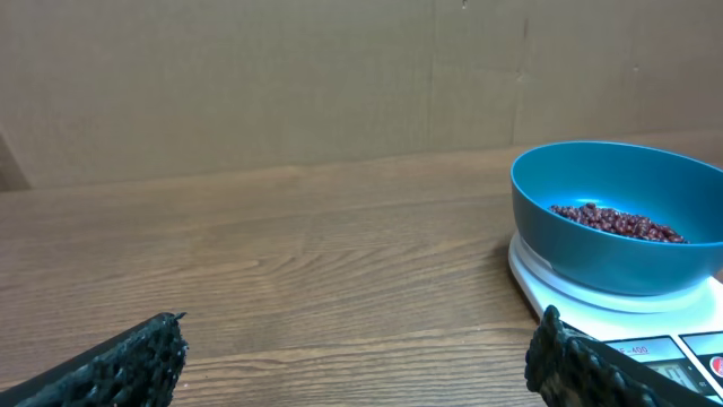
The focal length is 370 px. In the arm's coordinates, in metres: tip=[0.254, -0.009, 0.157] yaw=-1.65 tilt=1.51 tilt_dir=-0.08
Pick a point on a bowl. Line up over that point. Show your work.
Bowl: at (641, 180)
Where the gripper would land: below the picture
Gap right in the picture ≈ 0.259 m
Gap up in the picture ≈ 0.243 m
Picture right, in the arm's axes = (cos(yaw), sin(yaw)) = (cos(-1.65), sin(-1.65)) = (-0.079, -0.997)
Picture up, in the arm's axes = (-sin(yaw), cos(yaw)) = (0.997, -0.079)
Move = gap right × picture right + gap up × picture up = 0.259 × (-0.079, -0.997) + 0.243 × (0.997, -0.079) = (0.222, -0.277) m
Target = tip + move = (0.254, -0.009) + (0.222, -0.277) = (0.476, -0.286) m
Distance to move = √(0.222² + (-0.277)²) = 0.355 m
Lined up already (within 0.02 m)? 0.355 ≥ 0.02, so no
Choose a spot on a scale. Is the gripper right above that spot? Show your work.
Scale: at (663, 328)
Where the gripper would land: below the picture
Gap right in the picture ≈ 0.211 m
Gap up in the picture ≈ 0.118 m
Picture right, in the arm's axes = (cos(yaw), sin(yaw)) = (cos(-1.65), sin(-1.65)) = (-0.079, -0.997)
Picture up, in the arm's axes = (-sin(yaw), cos(yaw)) = (0.997, -0.079)
Move = gap right × picture right + gap up × picture up = 0.211 × (-0.079, -0.997) + 0.118 × (0.997, -0.079) = (0.101, -0.220) m
Target = tip + move = (0.254, -0.009) + (0.101, -0.220) = (0.355, -0.229) m
Distance to move = √(0.101² + (-0.220)²) = 0.242 m
Lined up (within 0.02 m)? 0.242 ≥ 0.02, so no
